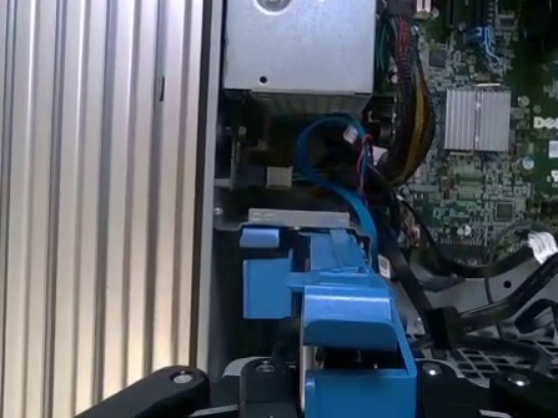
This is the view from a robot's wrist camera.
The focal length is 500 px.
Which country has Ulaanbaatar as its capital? Mongolia
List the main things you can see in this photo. Ribbed metal surface, circuit board, cables, blue plastic parts, metal box
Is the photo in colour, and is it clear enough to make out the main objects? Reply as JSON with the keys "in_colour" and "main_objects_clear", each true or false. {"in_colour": true, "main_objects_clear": true}
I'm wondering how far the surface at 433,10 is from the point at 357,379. 0.299 m
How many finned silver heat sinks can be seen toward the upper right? One
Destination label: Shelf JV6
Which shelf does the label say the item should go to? Shelf JV6
